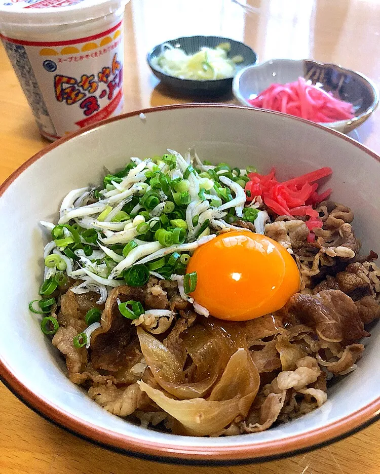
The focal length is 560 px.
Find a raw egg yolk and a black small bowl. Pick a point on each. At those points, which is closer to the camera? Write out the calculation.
Raw egg yolk: at (243, 275), depth ≈ 23.9 cm
Black small bowl: at (193, 49), depth ≈ 41.9 cm
Comparison: 23.9 < 41.9
Closer to the camera: raw egg yolk
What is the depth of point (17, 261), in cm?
24.1
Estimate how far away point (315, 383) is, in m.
0.22
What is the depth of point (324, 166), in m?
0.28
